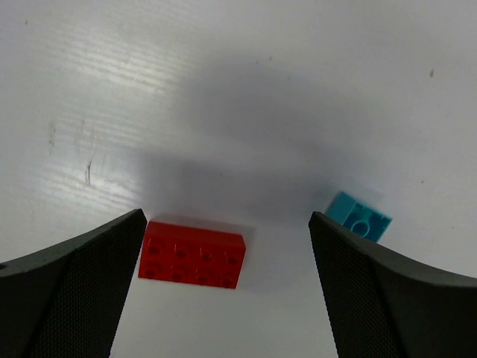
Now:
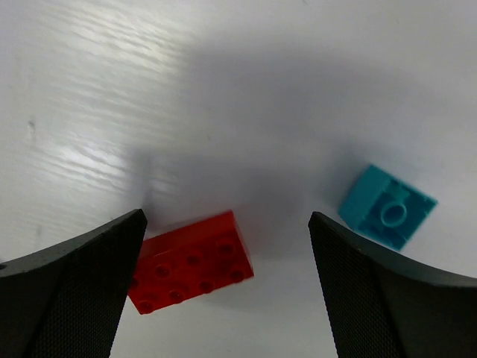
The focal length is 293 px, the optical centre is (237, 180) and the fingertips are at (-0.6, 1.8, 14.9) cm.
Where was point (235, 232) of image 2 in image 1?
[243, 251]
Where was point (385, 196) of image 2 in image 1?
[353, 216]
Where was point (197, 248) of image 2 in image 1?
[207, 249]
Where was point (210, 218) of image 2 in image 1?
[221, 232]
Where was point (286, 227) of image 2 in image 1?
[278, 239]
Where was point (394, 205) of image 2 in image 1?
[360, 222]
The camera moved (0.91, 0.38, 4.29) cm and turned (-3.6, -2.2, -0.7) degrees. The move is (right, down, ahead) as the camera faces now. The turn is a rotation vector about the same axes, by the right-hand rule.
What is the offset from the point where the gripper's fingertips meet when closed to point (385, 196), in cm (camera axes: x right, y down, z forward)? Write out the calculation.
In image 1: (353, 216)
Lens distortion: small
With the camera's turn undone = (353, 216) rotated by (3.6, 2.2, 0.7) degrees = (365, 199)
Parallax in x = 365 − 385 = -20 px
Pixels from centre = 365 − 237 = 128 px
Depth = (focal length × move right − pixels from centre × move ahead) ÷ parallax = (293 × 0.91 − 128 × 4.29) ÷ (-20) = (266.63 − 549.12) ÷ (-20) = -282.49 ÷ (-20) = 14.1 cm
Right of the camera = (x − centre x) × depth ÷ focal length = (385 − 237) × 14.1 ÷ 293 = 7.1 cm
Down from the camera = (y − centre y) × depth ÷ focal length = (196 − 180) × 14.1 ÷ 293 = 0.8 cm
Offset = (right, down, depth) − fingertips = (7.1, 0.8, 14.1) − (-0.6, 1.8, 14.9) = (7.7, -1.0, -0.8) cm
Would the fingertips close on that exact spot? no
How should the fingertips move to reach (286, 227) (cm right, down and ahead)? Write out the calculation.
In image 1: (278, 239)
Lens distortion: small
With the camera's turn undone = (278, 239) rotated by (3.6, 2.2, 0.7) degrees = (288, 221)
Parallax in y = 221 − 227 = -6 px, too small to triangulate
Depth by eye ≈ 15.6 cm
Right of the camera = (x − centre x) × depth ÷ focal length = (286 − 237) × 15.6 ÷ 293 = 2.6 cm
Down from the camera = (y − centre y) × depth ÷ focal length = (227 − 180) × 15.6 ÷ 293 = 2.5 cm
Offset = (right, down, depth) − fingertips = (2.6, 2.5, 15.6) − (-0.6, 1.8, 14.9) = (3.2, 0.7, 0.7) cm
Would the fingertips close on that exact spot? maybe
